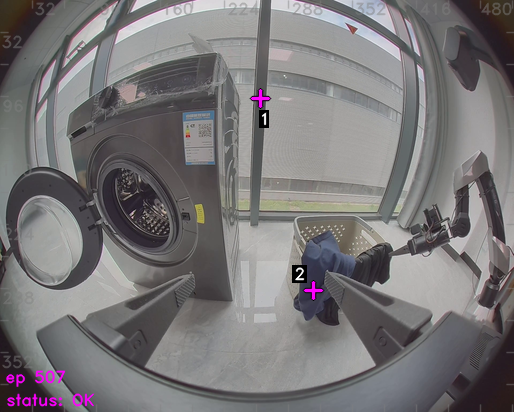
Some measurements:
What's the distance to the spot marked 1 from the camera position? It's about 72.7 cm away.
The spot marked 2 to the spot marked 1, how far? Looks like 99.8 cm.
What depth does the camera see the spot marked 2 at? Depth: 37.6 cm.
